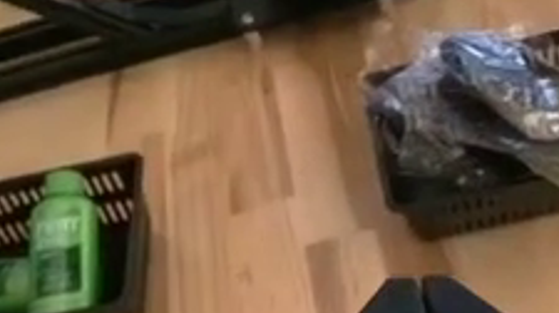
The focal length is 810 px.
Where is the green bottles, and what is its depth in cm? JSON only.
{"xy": [53, 247], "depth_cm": 46.5}
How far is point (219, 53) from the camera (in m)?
0.639
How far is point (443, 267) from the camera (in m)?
0.470
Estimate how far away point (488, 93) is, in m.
0.431
